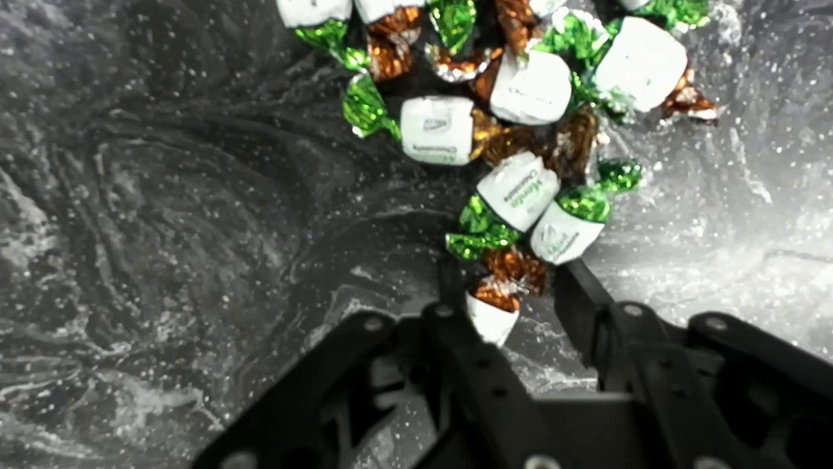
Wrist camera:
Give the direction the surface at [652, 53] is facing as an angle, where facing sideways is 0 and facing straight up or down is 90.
About 76 deg.

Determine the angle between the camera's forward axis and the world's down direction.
About 23 deg.

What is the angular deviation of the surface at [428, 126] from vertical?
About 85 deg.

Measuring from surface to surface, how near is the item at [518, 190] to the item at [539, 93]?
About 9 mm.

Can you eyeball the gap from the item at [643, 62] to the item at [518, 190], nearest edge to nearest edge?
About 25 mm.

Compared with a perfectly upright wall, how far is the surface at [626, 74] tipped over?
About 79 deg.

